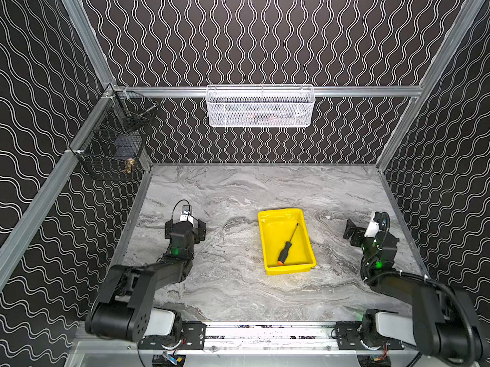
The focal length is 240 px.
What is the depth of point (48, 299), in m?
0.66
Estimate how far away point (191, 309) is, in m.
0.81
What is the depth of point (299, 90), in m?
0.93
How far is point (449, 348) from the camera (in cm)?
42.0
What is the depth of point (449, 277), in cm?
82.8
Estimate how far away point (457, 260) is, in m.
0.79
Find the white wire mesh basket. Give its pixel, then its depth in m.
(264, 106), 0.614 m
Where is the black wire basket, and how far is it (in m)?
(112, 147), 0.958 m
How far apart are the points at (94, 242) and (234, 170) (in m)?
0.65
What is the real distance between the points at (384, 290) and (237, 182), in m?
0.73
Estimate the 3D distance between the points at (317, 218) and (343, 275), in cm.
24.6
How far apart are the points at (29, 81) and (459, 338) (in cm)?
105.6
